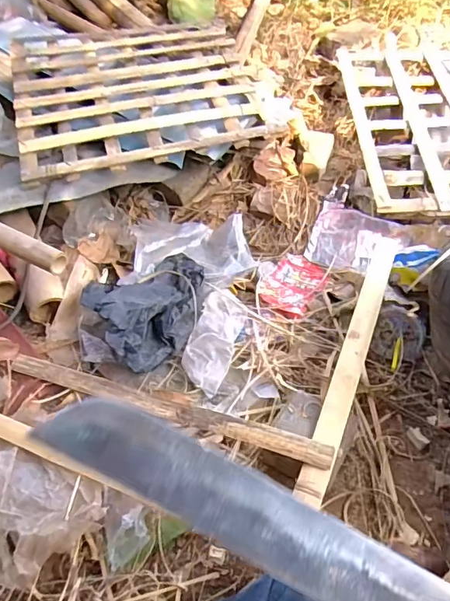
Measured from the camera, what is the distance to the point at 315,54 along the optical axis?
131.8cm

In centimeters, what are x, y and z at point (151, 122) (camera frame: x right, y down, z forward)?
(-15.6, -37.6, 100.2)

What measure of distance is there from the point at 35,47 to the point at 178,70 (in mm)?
404

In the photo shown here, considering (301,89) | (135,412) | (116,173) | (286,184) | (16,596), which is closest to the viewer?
(135,412)

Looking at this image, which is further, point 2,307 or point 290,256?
point 290,256

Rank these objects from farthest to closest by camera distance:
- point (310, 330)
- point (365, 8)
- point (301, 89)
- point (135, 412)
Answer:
1. point (365, 8)
2. point (301, 89)
3. point (310, 330)
4. point (135, 412)

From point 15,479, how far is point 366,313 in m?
0.546

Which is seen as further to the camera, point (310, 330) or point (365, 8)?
point (365, 8)

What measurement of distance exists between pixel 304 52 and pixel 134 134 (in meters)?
0.614

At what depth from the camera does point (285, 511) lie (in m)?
0.251

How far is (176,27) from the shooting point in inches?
51.47

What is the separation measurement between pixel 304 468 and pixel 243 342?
24.9 cm

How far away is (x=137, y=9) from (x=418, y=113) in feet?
2.980

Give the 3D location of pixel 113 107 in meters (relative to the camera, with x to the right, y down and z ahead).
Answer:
(-0.256, -0.441, 1.085)

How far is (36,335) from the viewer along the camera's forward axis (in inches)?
34.93

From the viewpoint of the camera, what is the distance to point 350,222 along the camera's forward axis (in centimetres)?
100.1

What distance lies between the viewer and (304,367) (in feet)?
2.526

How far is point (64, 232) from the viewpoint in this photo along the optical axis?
970mm

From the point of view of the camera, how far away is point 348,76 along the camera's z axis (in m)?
1.163

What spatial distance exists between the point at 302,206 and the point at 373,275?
1.085ft

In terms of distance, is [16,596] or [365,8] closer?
[16,596]

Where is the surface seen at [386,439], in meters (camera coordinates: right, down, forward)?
(0.230, 0.198, 0.678)

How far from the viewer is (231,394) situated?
2.386 feet
